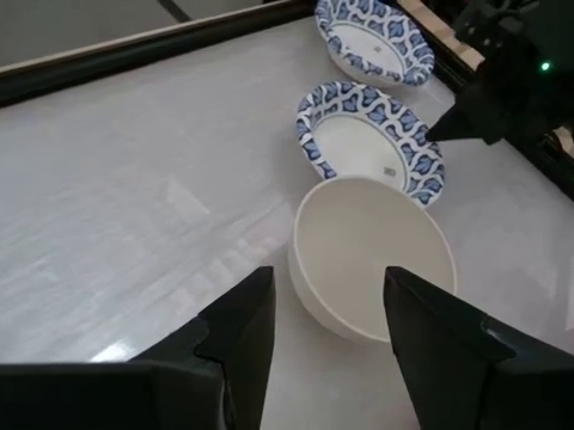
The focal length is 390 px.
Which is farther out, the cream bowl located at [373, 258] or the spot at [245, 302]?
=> cream bowl located at [373, 258]
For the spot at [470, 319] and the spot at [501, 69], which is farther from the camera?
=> spot at [501, 69]
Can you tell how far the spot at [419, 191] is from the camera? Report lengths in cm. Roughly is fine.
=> 46
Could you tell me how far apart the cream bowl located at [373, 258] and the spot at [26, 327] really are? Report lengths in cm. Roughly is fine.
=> 32
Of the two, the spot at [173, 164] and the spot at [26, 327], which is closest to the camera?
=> spot at [26, 327]
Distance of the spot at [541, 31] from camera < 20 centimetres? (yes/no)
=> No.
